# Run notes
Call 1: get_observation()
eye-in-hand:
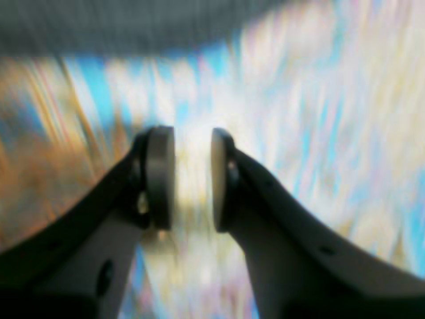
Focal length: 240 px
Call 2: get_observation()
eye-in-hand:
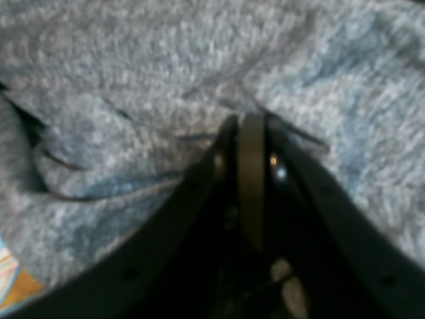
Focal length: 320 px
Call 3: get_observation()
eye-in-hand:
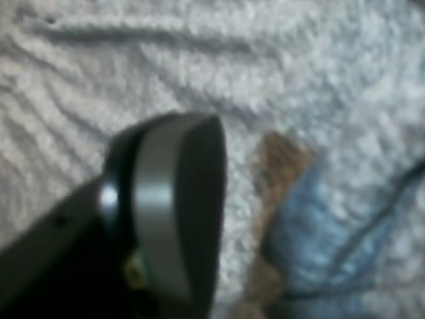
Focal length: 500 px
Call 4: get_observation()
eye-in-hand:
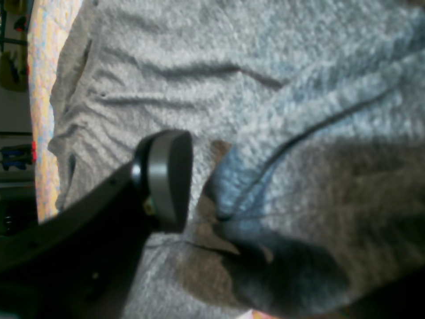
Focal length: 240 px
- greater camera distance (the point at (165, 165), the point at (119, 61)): point at (119, 61)
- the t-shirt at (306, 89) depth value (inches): 3
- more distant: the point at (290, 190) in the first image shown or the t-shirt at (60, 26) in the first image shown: point at (290, 190) in the first image shown
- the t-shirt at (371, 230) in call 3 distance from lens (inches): 4
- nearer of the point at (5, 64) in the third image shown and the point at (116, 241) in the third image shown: point at (116, 241) in the third image shown
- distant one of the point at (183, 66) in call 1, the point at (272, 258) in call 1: point at (183, 66) in call 1
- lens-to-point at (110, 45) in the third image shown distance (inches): 10
